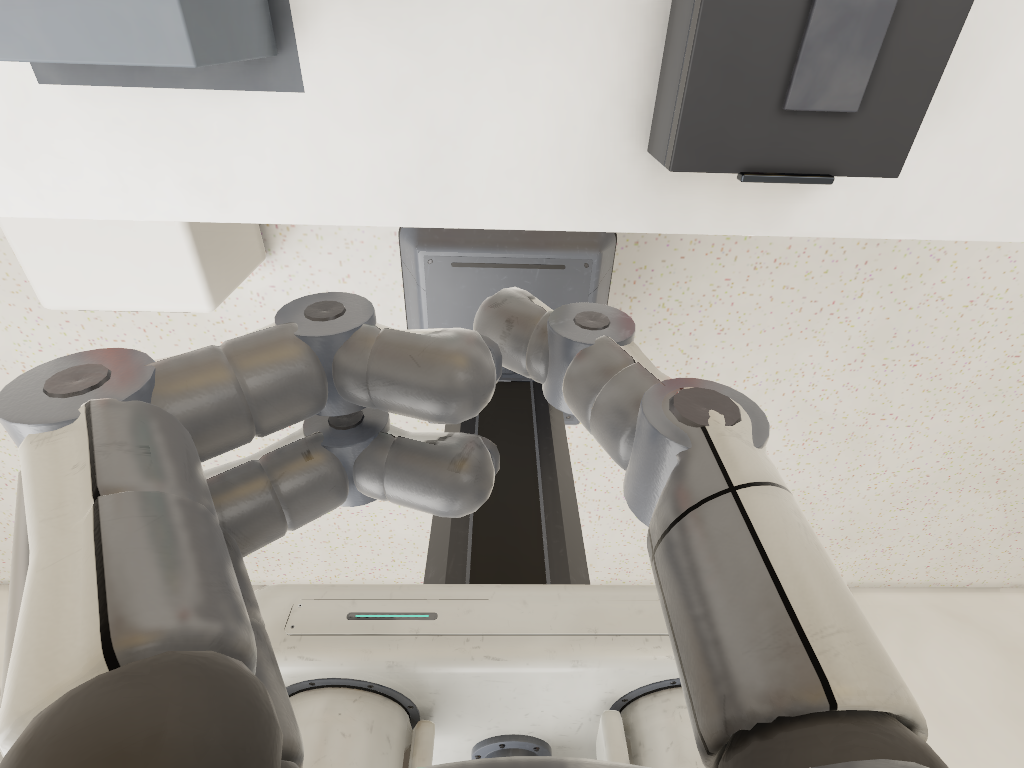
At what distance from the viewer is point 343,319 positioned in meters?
0.09

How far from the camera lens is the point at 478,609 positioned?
518mm

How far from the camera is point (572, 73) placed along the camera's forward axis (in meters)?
0.47

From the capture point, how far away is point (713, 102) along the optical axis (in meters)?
0.41

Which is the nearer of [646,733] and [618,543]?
[646,733]

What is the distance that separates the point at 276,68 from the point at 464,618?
1.759 ft

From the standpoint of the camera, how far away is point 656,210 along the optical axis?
1.786ft

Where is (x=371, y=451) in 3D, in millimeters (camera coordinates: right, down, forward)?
(-26, 12, 97)

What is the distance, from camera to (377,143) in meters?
0.50

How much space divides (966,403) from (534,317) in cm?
214.7

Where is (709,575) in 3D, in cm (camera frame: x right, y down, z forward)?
(2.3, 2.3, 6.2)

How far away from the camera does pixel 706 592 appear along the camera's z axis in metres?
0.06

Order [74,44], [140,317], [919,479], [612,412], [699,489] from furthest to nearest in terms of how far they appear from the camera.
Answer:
[919,479] > [140,317] > [74,44] > [612,412] > [699,489]

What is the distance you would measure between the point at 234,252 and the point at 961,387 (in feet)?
6.95

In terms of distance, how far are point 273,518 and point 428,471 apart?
0.03 m

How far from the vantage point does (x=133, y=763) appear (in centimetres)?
3.5

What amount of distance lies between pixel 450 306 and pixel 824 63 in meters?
0.87

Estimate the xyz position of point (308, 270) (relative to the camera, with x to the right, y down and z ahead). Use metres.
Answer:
(-0.541, -0.302, 1.393)

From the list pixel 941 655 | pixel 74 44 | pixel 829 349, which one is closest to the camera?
pixel 74 44

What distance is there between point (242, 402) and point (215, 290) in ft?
3.96

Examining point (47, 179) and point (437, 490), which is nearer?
point (437, 490)

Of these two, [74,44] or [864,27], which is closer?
[74,44]

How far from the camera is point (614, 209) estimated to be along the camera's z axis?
21.38 inches
